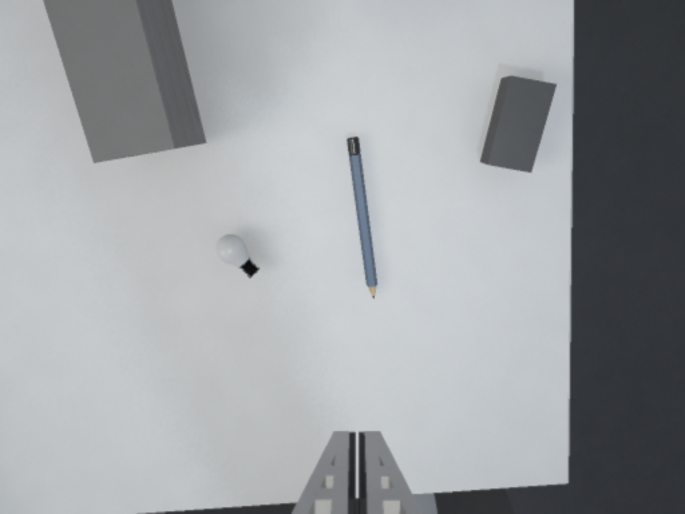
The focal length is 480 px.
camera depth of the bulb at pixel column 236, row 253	0.361 m
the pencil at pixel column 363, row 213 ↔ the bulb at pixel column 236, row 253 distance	0.101 m
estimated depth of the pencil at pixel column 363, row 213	0.362 m
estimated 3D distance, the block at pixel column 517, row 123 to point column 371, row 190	0.112 m
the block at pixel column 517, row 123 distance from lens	0.325 m
